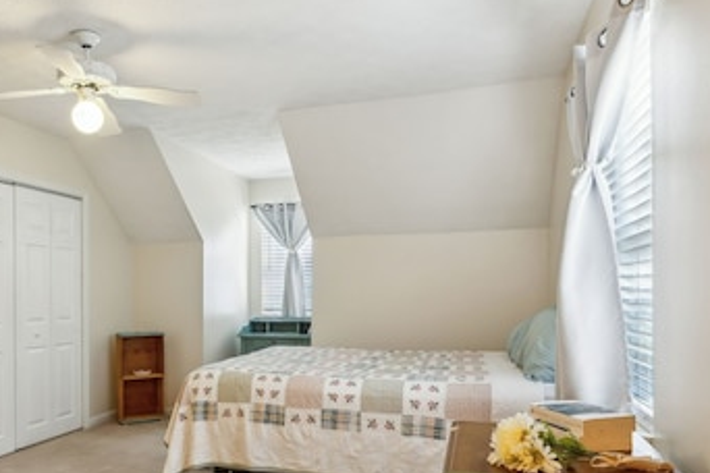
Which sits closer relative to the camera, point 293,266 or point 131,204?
point 131,204

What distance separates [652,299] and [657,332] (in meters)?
0.10

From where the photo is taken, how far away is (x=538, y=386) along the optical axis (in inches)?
124

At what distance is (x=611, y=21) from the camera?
2.07 meters

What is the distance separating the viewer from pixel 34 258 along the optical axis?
4234 millimetres

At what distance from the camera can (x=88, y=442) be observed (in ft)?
13.9

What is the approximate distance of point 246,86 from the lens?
3.78 m

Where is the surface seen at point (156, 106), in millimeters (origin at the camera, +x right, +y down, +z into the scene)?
(-1385, -894, 4047)

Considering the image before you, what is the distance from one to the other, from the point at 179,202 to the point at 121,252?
0.89m

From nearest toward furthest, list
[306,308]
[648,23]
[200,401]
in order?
[648,23]
[200,401]
[306,308]

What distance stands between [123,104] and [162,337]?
2292 millimetres

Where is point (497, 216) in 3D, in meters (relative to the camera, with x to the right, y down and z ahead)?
(1.05, -0.13, 4.87)

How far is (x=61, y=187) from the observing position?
456 centimetres

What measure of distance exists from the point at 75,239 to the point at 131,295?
39.3 inches

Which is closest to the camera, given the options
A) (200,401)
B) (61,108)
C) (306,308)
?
(200,401)

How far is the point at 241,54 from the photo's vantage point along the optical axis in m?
3.31

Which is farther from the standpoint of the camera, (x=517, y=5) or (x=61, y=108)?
(x=61, y=108)

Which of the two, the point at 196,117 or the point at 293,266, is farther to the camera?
the point at 293,266

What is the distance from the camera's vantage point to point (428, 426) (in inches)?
117

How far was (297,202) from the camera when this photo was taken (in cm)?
636

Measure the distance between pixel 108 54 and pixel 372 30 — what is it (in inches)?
55.7

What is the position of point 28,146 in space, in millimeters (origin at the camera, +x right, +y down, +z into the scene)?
(-2477, -691, 4231)

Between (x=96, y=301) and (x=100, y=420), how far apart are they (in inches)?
42.2
